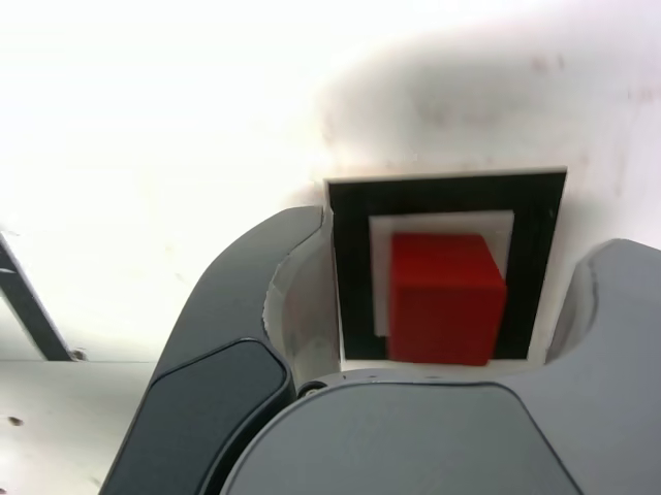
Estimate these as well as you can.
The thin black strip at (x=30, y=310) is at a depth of 22.9 cm.
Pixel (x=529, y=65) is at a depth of 14.2 cm.
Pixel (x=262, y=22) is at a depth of 14.4 cm.
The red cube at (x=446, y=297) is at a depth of 15.0 cm.
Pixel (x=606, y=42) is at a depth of 13.7 cm.
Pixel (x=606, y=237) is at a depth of 17.3 cm.
